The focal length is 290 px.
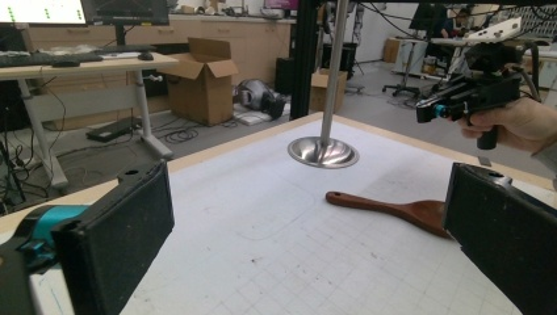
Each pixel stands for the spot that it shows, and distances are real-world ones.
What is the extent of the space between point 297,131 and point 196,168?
0.29 meters

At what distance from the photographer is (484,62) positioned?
1.189ft

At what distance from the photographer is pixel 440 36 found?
11.677ft

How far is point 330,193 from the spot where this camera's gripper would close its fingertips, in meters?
0.34

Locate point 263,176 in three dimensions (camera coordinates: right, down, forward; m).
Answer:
(-0.024, 0.035, 0.500)

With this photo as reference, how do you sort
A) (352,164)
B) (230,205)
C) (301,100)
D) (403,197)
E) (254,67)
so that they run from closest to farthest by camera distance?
(230,205), (403,197), (352,164), (301,100), (254,67)

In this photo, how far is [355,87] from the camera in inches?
147.80

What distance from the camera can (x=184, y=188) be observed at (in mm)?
457

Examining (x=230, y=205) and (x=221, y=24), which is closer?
(x=230, y=205)

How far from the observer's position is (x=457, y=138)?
7.857 ft

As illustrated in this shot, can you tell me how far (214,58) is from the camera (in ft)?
7.69

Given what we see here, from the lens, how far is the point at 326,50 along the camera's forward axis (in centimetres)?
366.3

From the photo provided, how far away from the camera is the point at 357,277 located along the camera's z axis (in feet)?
1.03

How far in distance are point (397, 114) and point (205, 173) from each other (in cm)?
281.8

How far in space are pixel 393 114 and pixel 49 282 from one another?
304.3cm

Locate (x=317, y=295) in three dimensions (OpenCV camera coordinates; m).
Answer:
(0.041, 0.144, 0.291)

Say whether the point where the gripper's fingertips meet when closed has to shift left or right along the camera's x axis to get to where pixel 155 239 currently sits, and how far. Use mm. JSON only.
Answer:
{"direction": "left", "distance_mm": 45}

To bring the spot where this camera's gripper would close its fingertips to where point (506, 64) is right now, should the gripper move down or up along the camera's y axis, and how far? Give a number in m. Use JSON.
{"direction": "up", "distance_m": 0.122}

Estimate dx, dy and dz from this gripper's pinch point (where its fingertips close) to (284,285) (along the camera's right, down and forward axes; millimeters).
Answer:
(-3, 130, 187)

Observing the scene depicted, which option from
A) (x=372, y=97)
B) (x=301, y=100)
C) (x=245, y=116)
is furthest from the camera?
(x=372, y=97)

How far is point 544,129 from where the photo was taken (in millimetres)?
360

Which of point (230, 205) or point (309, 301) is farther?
point (230, 205)

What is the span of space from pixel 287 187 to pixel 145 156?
5.419ft

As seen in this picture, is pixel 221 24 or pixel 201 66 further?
pixel 221 24

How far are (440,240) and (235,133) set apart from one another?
76.95 inches

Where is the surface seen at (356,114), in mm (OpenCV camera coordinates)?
(796, -417, 2854)

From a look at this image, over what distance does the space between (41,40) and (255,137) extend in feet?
6.49
